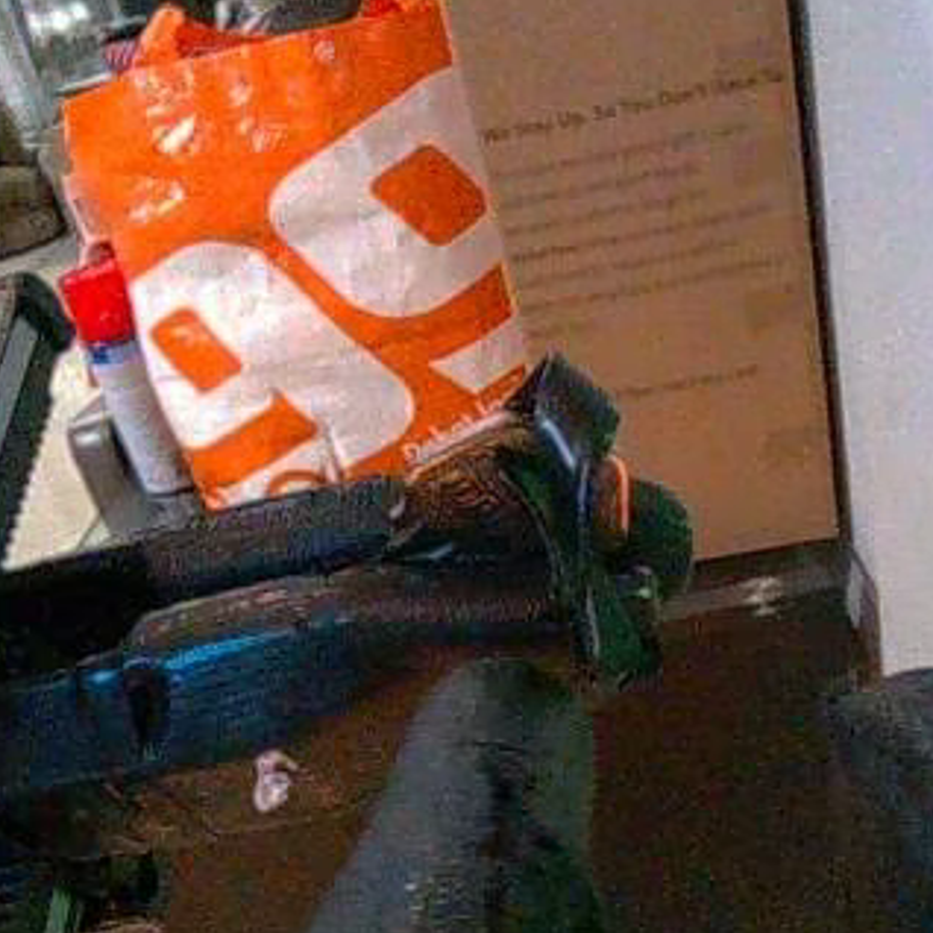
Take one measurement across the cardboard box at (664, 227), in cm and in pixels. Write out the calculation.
Physical span ≈ 15.1 cm
Endpoints: (508, 243), (806, 214)
Span in the image = √((806 − 508)² + (243 − 214)²) = 299 px
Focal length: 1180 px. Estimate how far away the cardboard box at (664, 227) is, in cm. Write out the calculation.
Depth = focal length × physical span / span in the image = 1180 × 15.1 / 299 = 59.6 cm
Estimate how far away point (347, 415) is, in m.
0.77
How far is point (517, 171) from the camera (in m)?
0.58
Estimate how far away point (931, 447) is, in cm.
49.0
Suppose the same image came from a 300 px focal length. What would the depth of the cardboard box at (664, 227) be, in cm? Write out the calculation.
Depth = focal length × physical span / span in the image = 300 × 15.1 / 299 = 15.2 cm
